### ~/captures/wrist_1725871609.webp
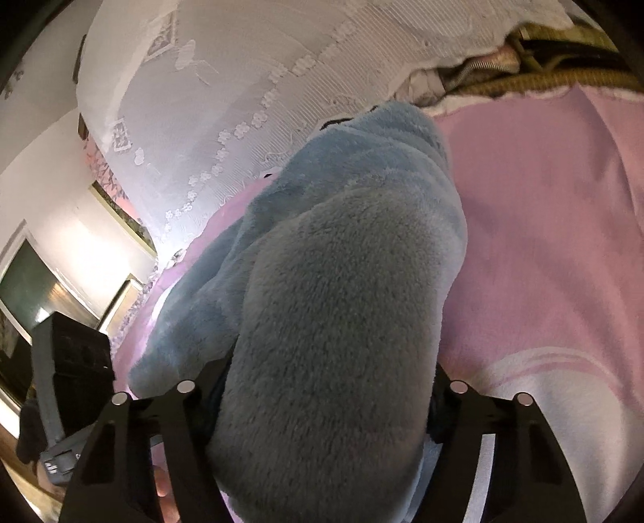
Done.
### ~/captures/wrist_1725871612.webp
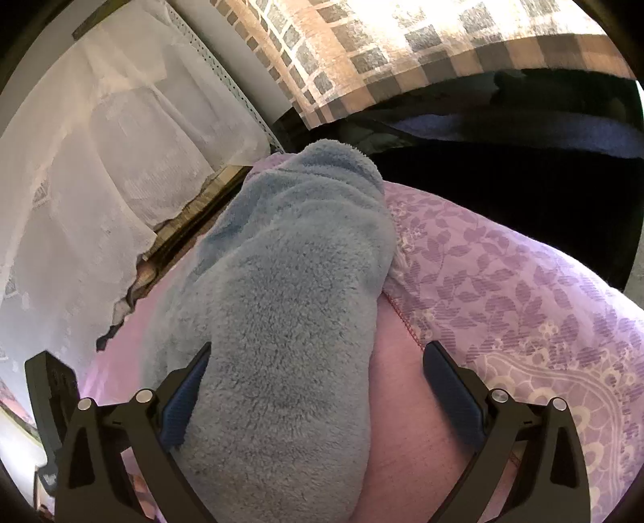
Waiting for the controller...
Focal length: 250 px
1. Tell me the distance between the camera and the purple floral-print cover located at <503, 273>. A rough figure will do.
Around 108 mm
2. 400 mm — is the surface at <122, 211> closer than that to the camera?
No
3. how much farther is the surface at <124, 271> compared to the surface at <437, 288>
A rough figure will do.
Around 466 mm
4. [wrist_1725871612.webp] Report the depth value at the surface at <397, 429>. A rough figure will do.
Around 94 mm
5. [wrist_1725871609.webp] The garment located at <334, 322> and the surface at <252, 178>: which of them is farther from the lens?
The surface at <252, 178>
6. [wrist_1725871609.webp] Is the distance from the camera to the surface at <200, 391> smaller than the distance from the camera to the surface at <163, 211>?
Yes
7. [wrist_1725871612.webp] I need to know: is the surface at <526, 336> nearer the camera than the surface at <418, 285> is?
Yes
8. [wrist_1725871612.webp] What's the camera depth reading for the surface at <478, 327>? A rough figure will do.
Around 105 mm
